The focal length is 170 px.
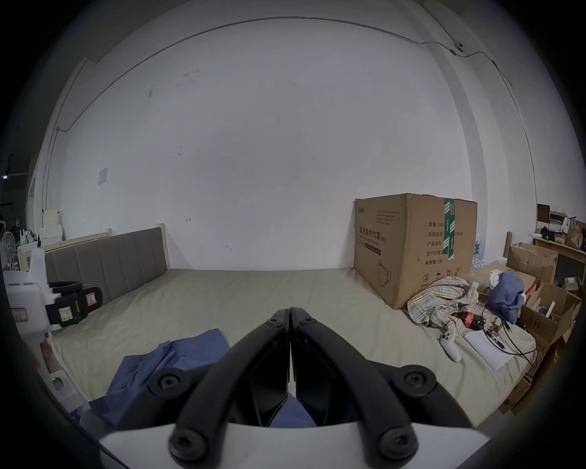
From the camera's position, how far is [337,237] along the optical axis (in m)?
1.209

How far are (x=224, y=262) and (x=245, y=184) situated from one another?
1.961 feet

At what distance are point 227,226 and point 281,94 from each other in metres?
1.090

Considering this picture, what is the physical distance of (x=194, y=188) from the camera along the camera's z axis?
3.789 feet

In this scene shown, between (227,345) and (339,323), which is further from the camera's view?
(339,323)

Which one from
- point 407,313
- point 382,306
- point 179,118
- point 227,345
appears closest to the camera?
point 227,345

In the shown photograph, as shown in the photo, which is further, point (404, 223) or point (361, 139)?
point (361, 139)

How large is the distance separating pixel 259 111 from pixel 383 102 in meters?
1.010

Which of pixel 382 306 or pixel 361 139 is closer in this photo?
pixel 382 306

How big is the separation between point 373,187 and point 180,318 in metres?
1.395

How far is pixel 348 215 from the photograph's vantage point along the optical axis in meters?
1.184

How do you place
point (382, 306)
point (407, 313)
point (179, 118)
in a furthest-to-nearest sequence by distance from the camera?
point (179, 118) → point (382, 306) → point (407, 313)

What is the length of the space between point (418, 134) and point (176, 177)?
2046 millimetres

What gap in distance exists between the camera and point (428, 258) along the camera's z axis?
592mm

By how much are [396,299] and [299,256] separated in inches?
28.70

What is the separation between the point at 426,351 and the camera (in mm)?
355

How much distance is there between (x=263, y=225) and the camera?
1197mm

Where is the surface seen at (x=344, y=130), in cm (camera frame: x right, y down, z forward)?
(37.3, -76.2, 108.1)

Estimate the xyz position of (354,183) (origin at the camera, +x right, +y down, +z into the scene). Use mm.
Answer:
(435, -361, 1147)

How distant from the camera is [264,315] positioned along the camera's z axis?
66.0cm

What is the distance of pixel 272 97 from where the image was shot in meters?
1.046

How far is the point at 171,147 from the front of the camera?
3.599 feet

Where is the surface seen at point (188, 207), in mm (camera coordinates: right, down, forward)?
(-807, -215, 1175)
